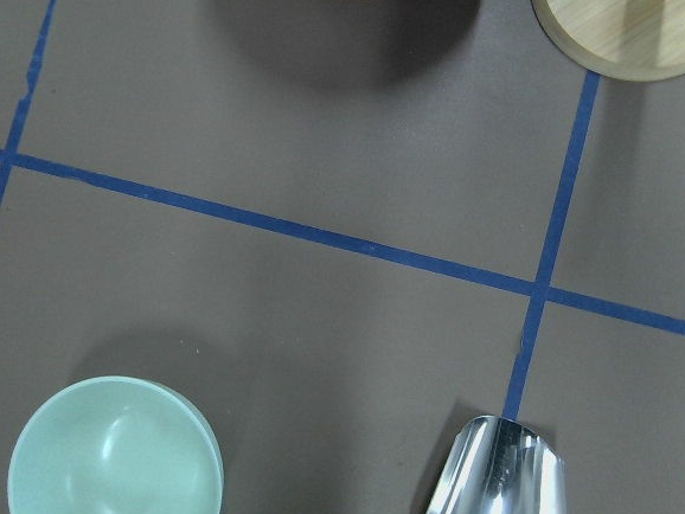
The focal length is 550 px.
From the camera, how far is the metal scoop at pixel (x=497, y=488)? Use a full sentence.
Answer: The z-distance from the camera to the metal scoop at pixel (x=497, y=488) is 0.356 m.
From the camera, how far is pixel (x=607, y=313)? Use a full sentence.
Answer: The z-distance from the camera to pixel (x=607, y=313) is 0.375 m.
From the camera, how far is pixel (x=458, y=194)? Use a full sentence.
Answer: The z-distance from the camera to pixel (x=458, y=194) is 0.386 m.
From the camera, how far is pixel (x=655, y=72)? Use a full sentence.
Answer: The z-distance from the camera to pixel (x=655, y=72) is 0.378 m.
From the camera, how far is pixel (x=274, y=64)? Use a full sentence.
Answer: The z-distance from the camera to pixel (x=274, y=64) is 0.399 m.
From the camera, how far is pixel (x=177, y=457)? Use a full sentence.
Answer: The z-distance from the camera to pixel (x=177, y=457) is 0.385 m.
